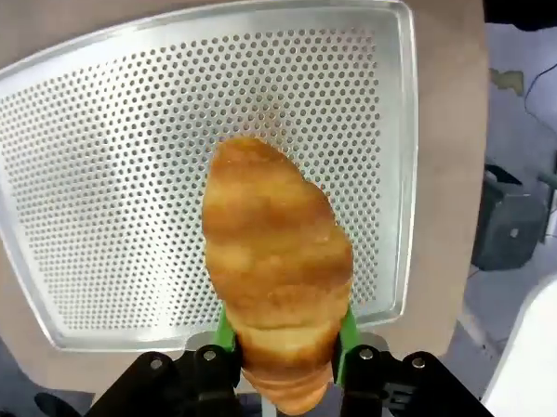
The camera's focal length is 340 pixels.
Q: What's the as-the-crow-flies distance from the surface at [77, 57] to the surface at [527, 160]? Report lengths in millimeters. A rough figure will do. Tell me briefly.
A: Approximately 1679 millimeters.
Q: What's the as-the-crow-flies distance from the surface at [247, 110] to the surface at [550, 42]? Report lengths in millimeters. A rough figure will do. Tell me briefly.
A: Approximately 1651 millimeters.
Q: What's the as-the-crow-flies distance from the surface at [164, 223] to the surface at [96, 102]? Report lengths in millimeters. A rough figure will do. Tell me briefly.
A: Approximately 119 millimeters.
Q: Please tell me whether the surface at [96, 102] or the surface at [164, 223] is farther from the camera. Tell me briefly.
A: The surface at [164, 223], I'd say.
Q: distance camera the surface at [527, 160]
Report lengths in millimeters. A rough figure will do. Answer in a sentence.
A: Its depth is about 1253 millimeters.
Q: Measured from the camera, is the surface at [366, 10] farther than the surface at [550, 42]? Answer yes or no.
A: No.
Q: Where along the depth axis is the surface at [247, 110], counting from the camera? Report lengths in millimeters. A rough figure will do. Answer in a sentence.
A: It's 250 millimeters away.
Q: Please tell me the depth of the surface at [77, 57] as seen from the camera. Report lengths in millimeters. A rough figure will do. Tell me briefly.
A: 221 millimeters, roughly.
